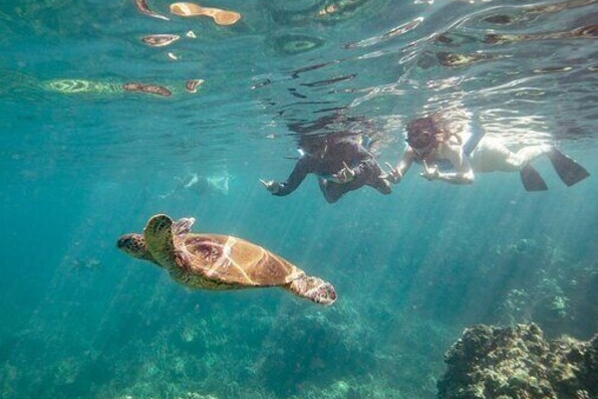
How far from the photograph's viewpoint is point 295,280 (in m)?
4.48

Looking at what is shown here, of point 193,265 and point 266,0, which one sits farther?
point 266,0

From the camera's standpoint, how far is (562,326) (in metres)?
19.5

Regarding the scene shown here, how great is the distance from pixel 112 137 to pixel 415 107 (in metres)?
19.6

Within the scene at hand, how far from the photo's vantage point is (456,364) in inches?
311

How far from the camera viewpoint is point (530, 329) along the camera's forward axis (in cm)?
756

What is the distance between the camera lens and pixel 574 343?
6.40m

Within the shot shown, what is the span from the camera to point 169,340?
925 inches

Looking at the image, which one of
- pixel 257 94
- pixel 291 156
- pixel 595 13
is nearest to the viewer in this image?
pixel 595 13

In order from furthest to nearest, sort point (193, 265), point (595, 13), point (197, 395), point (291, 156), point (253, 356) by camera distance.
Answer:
point (291, 156) > point (253, 356) > point (197, 395) > point (595, 13) > point (193, 265)

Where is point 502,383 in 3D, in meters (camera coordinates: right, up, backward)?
(3.49, -3.15, -6.19)

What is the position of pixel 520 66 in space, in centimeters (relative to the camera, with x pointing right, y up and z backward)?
(741, 441, -1233)

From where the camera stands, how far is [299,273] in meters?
4.84

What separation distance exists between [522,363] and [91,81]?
1649cm

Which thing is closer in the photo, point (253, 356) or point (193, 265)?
point (193, 265)

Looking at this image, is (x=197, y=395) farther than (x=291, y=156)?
No

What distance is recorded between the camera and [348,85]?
47.1 feet

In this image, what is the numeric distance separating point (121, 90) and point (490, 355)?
1613cm

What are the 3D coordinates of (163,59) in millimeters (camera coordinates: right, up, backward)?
(-4442, 4573, -12622)

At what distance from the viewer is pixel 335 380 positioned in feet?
59.2

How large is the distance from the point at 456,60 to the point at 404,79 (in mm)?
2269

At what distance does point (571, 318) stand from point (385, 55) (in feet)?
59.6

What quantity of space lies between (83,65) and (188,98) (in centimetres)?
451
